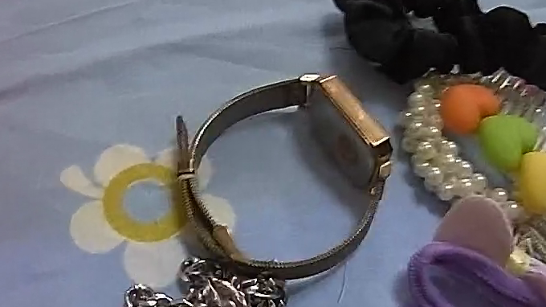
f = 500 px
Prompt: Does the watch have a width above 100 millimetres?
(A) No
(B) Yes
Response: A

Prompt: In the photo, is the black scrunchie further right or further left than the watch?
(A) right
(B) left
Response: A

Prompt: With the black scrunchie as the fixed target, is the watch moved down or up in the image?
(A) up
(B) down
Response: A

